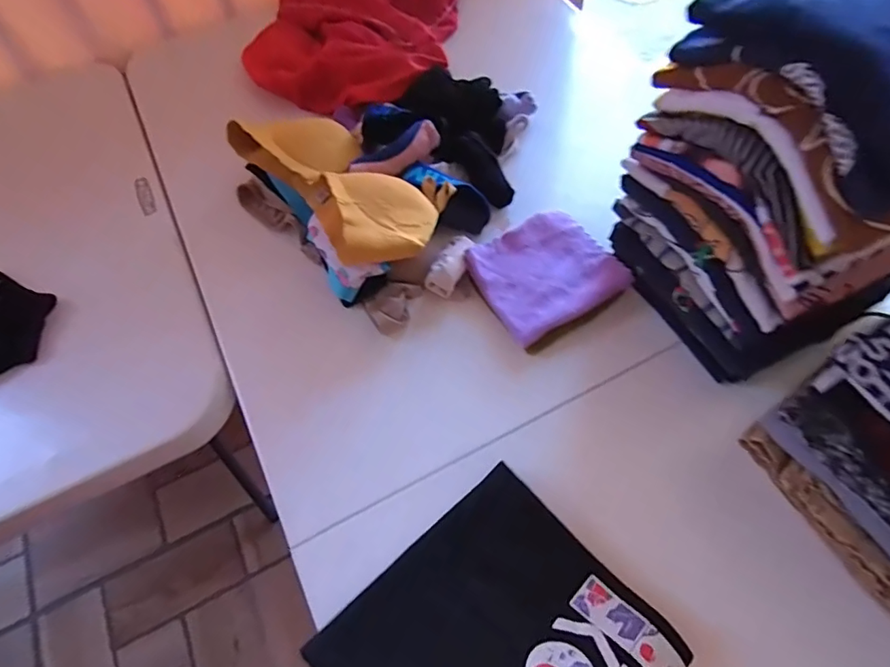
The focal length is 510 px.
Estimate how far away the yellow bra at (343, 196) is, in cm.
62.8
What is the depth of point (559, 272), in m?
0.611
